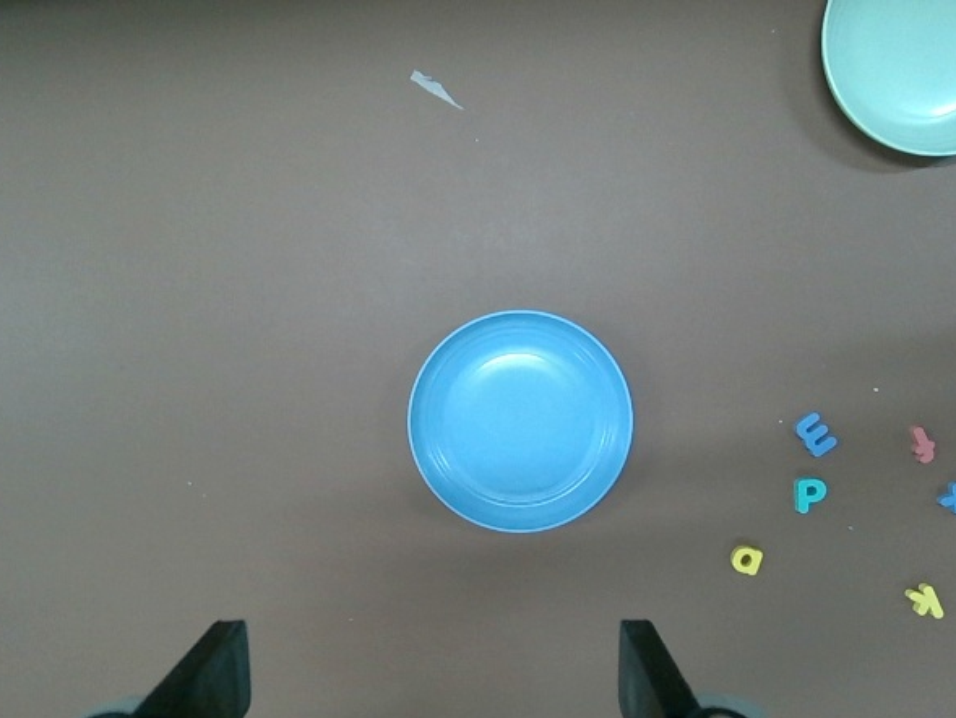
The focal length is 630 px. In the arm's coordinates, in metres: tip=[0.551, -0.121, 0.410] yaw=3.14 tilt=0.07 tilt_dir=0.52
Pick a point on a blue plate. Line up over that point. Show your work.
Blue plate: at (520, 402)
Going straight down, the gripper lands at: (491, 410)
Offset right in the picture ≈ 0.025 m
Offset up in the picture ≈ 0.007 m
Picture right, in the arm's axes = (cos(yaw), sin(yaw)) = (cos(3.14), sin(3.14)) = (-1.000, 0.002)
Picture up, in the arm's axes = (-sin(yaw), cos(yaw)) = (-0.002, -1.000)
Move = offset right × picture right + offset up × picture up = 0.025 × (-1.000, 0.002) + 0.007 × (-0.002, -1.000) = (-0.025, -0.007) m
New position = tip + move = (0.551, -0.121) + (-0.025, -0.007) = (0.526, -0.128) m
Distance to move = √((-0.025)² + (-0.007)²) = 0.026 m
Lined up before the move (within 0.02 m)? 0.026 ≥ 0.02, so no
